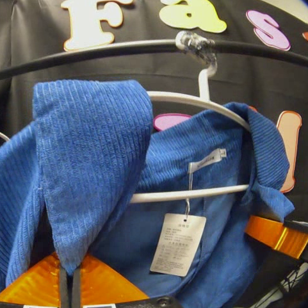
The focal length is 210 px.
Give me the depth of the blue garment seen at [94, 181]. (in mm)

~98 mm

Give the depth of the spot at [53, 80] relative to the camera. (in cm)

~54.6 cm

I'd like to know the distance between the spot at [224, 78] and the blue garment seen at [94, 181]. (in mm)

~588 mm

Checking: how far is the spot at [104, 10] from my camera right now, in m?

~0.567 m

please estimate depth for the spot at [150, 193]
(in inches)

~7.2 in

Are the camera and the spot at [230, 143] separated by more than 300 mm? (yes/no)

no

